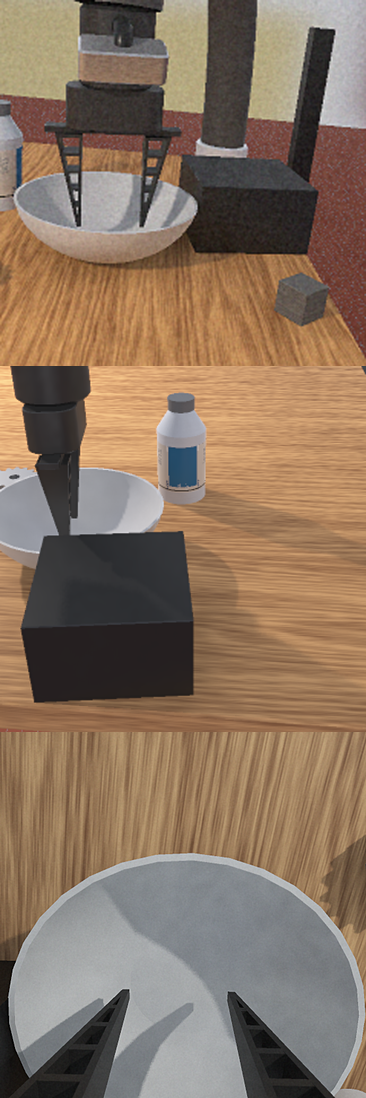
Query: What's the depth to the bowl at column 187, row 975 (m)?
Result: That's 0.196 meters.
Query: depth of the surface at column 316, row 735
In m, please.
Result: Depth: 0.160 meters.
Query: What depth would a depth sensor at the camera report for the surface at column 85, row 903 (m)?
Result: Roughly 0.150 meters from the viewpoint.
